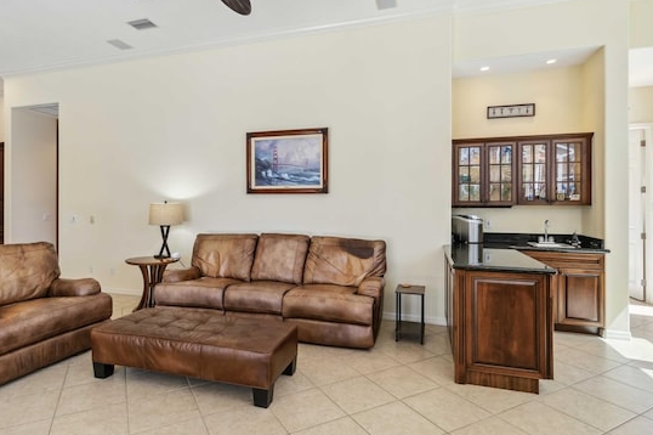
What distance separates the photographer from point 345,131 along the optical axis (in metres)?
4.51

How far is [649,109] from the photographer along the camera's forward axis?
5.12 meters

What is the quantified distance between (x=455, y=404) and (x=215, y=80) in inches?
175

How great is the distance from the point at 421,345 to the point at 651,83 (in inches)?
174

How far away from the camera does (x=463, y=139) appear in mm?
4748

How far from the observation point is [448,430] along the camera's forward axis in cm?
231

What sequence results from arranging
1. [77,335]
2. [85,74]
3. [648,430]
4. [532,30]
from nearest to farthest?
[648,430]
[77,335]
[532,30]
[85,74]

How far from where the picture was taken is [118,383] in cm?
278

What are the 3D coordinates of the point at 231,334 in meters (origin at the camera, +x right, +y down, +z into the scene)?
(-0.67, 0.82, 2.68)

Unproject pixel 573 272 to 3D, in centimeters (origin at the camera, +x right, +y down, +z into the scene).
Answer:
(247, 55, 403)

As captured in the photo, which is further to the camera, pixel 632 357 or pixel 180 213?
pixel 180 213

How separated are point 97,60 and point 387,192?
4.51 m

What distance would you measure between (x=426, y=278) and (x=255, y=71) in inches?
128

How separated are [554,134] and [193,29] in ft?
14.4

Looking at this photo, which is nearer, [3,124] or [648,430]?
[648,430]

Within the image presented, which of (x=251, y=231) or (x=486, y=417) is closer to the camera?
(x=486, y=417)

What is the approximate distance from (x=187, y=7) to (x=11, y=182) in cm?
437

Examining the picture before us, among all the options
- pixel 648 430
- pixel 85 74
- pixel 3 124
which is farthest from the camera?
pixel 3 124

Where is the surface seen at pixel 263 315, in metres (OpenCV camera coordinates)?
(-0.61, 0.94, 3.73)

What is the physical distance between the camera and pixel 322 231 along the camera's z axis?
462 centimetres

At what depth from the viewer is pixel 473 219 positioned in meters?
4.14

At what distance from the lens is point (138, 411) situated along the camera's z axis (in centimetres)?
241

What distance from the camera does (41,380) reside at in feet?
9.11
